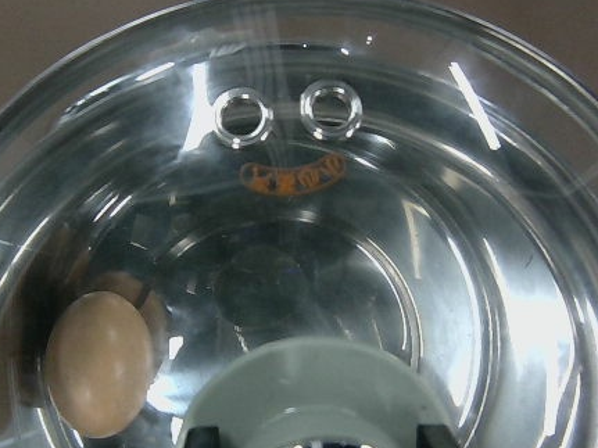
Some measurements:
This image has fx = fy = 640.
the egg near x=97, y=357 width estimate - 4cm
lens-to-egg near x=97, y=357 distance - 25cm
